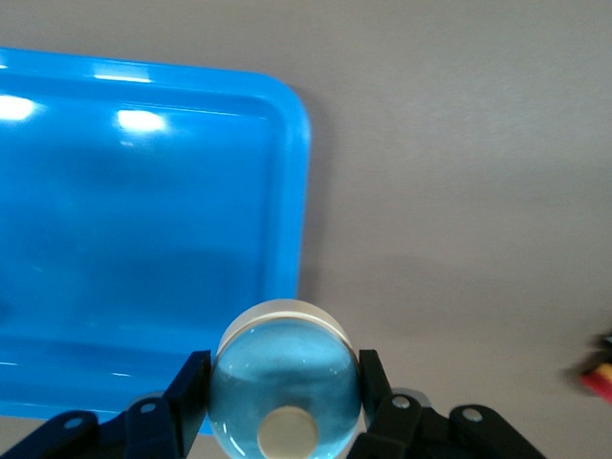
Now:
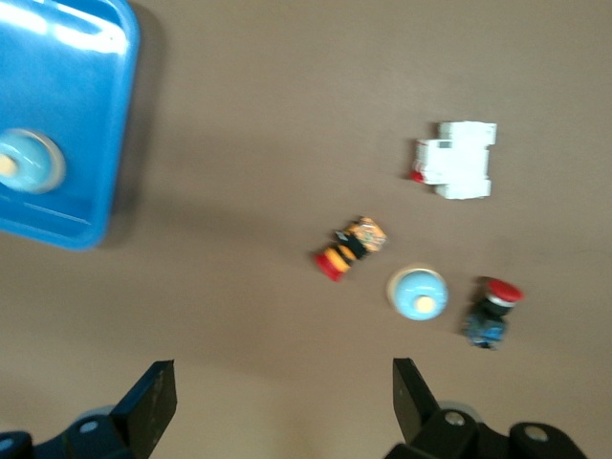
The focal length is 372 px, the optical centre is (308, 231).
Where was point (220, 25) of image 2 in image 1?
[409, 89]
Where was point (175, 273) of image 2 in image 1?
hidden
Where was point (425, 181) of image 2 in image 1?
out of view
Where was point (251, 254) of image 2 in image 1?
[476, 388]
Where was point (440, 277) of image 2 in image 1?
out of view
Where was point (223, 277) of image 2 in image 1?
hidden
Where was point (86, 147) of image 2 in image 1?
[236, 293]
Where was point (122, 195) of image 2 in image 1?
hidden
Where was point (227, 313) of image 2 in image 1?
out of view
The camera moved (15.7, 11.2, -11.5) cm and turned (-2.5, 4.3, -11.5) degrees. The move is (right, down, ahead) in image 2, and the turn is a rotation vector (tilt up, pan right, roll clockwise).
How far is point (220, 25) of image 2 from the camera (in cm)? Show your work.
Same point in image 1: (409, 89)
Lens distortion: small
Corrected for the turn = (409, 89) rotated by (2.5, -4.3, 11.5) degrees = (409, 94)
Parallax in x = 409 − 220 = 189 px
Pixels from centre = 409 − 308 = 101 px
Depth = (focal length × move right − pixels from centre × move ahead) ÷ parallax = (372 × 15.7 − 101 × (-11.5)) ÷ 189 = (5840.4 − (-1161.5)) ÷ 189 = 7001.9 ÷ 189 = 37.0 cm
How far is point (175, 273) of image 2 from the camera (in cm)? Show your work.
Same point in image 1: hidden, so can't triangulate
Depth by eye ≈ 44.3 cm
